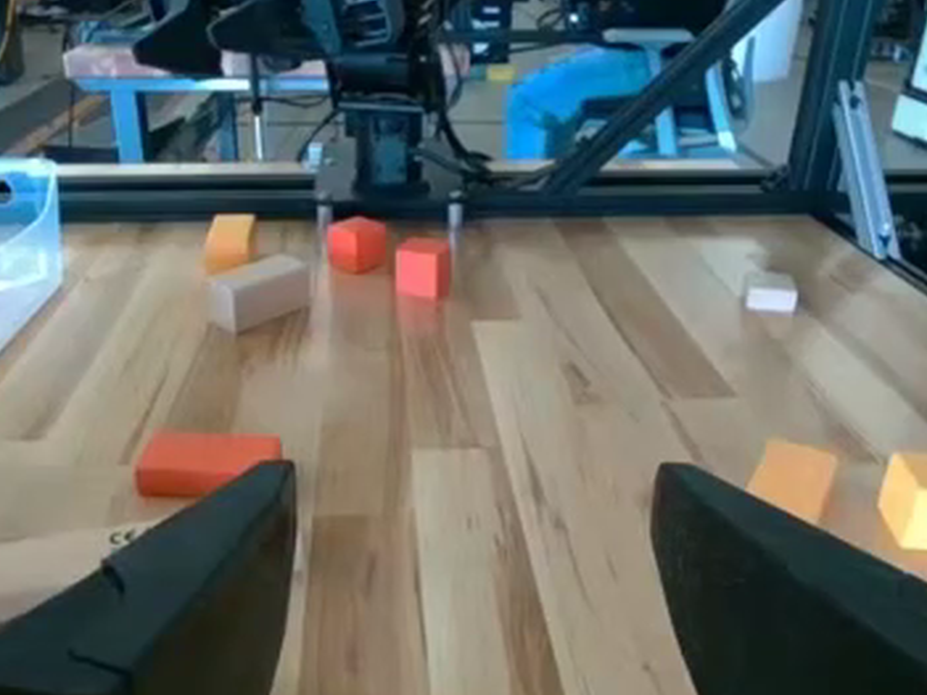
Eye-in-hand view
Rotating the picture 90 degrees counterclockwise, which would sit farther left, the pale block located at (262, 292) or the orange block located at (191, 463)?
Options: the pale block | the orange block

the pale block

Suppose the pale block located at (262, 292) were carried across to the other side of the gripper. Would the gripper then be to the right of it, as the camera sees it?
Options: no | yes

no

